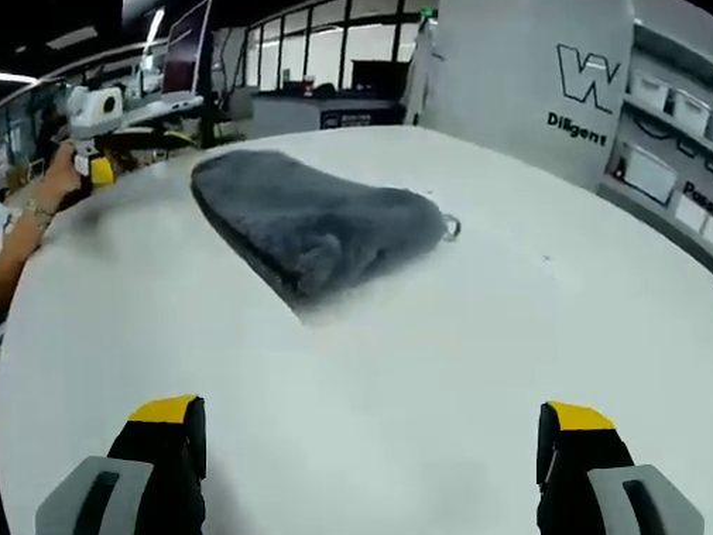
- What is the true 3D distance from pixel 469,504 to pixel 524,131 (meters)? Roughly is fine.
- approximately 2.65 m
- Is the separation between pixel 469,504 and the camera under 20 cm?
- yes
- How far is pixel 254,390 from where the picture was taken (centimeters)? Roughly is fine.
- approximately 17 cm
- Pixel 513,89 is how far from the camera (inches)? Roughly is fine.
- approximately 75 in
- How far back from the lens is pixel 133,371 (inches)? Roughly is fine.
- approximately 6 in
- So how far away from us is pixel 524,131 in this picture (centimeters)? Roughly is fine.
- approximately 203 cm
